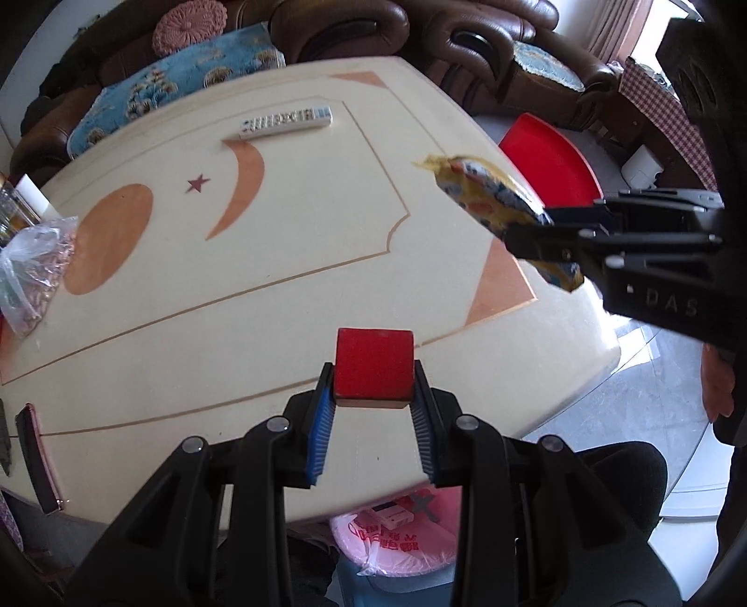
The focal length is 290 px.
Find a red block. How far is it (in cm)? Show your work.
Position in the image: (374, 363)
Endpoints: (335, 366), (413, 369)
Apparent span = √((413 - 335)² + (369 - 366)²) = 78 px
Real span ≈ 2.9 cm
Distance from the camera = focal length · real span / apparent span = 290 · 2.9 / 78 = 10.8 cm
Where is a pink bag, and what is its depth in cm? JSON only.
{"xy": [372, 547], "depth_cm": 36.0}
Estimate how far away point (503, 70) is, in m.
0.93
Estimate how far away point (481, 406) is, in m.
0.24
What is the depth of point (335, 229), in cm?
29.9
